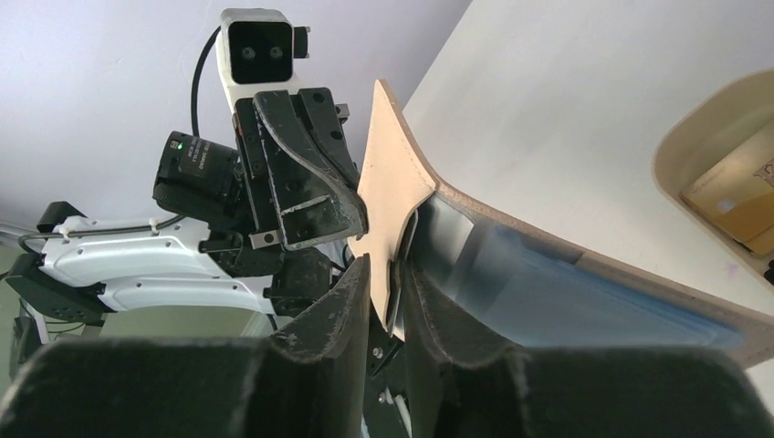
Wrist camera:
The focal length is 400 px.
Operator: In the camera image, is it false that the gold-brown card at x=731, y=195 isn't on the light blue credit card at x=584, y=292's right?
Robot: yes
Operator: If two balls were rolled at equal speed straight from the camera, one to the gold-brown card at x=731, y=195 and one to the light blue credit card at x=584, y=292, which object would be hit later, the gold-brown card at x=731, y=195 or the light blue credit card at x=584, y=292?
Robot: the gold-brown card
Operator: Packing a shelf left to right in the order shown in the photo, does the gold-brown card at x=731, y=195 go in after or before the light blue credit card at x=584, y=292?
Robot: after
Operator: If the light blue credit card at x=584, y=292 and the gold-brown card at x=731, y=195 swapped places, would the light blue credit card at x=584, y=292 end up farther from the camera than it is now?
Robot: yes
